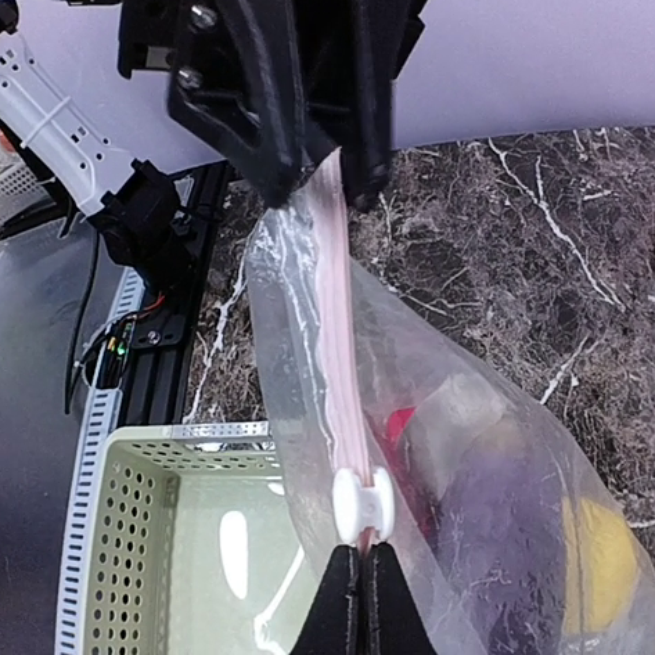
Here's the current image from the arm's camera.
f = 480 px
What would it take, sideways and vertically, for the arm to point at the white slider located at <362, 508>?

left 0.0 centimeters, up 1.5 centimeters

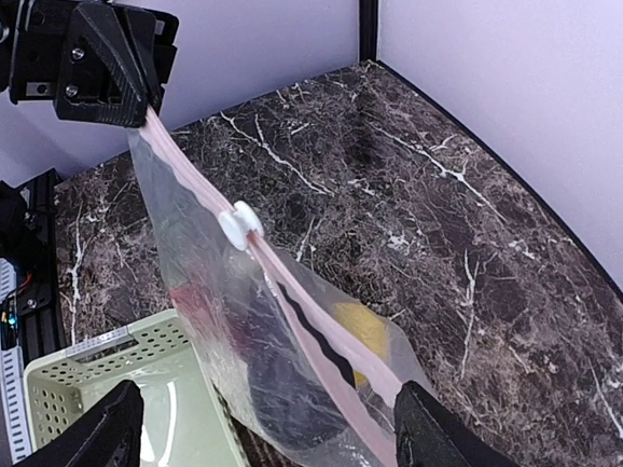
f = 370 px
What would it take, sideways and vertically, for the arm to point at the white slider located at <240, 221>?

left 1.0 centimeters, up 3.2 centimeters

